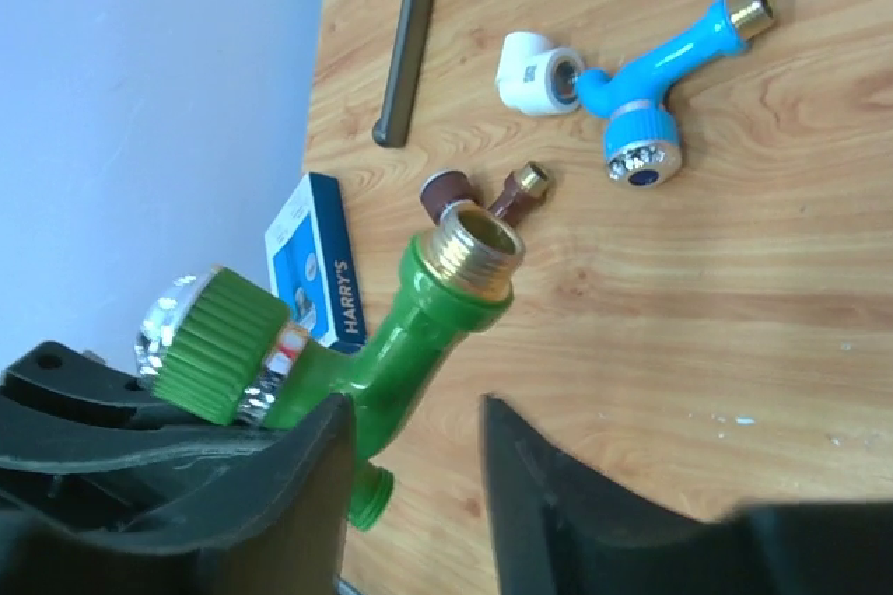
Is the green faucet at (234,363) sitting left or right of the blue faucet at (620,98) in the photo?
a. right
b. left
b. left
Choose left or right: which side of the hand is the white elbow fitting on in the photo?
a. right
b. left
a. right
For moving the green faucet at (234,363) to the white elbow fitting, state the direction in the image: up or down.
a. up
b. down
a. up
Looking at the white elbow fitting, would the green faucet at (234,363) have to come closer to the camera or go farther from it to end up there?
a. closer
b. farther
b. farther
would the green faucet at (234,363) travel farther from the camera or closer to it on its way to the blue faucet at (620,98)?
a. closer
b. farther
b. farther
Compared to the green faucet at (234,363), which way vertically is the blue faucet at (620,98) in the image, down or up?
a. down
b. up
b. up
